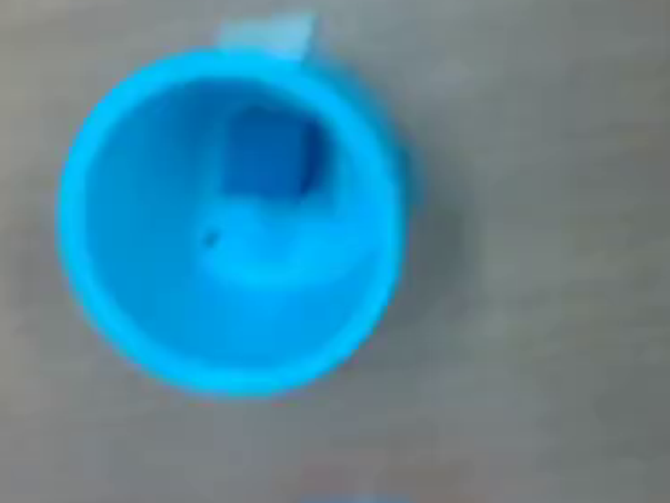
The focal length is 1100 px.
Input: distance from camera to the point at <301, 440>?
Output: 413 millimeters
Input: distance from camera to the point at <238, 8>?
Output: 366 millimeters
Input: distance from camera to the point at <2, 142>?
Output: 395 millimeters
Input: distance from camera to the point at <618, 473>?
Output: 397 millimeters
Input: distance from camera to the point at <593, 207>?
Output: 368 millimeters
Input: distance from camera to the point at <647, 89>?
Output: 353 millimeters
